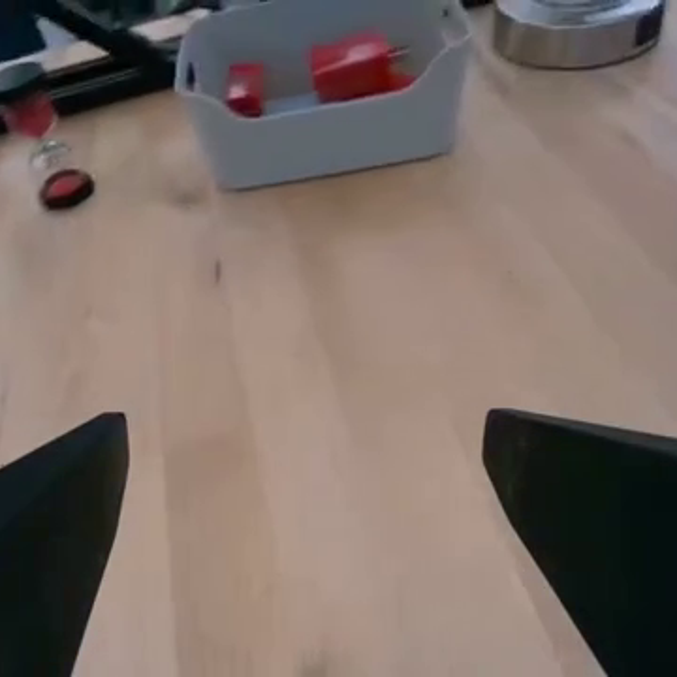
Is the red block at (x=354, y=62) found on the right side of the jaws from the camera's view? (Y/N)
Y

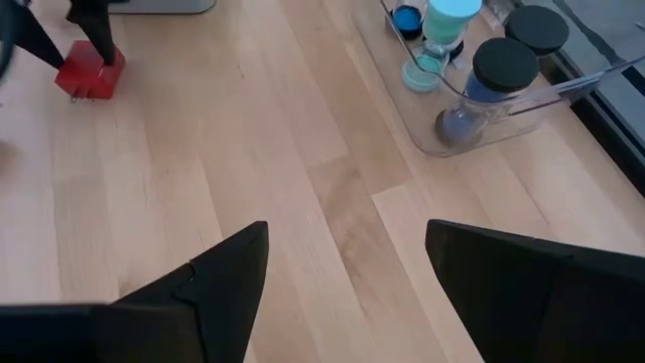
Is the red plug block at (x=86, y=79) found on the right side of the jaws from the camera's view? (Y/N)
N

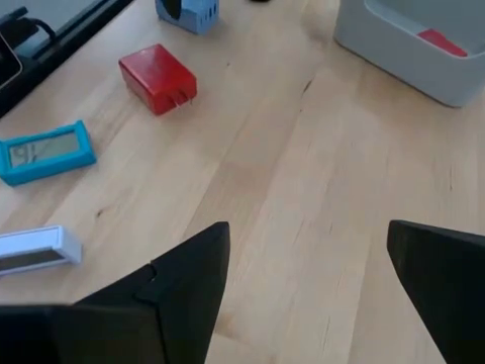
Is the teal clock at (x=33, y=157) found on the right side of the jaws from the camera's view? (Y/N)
N

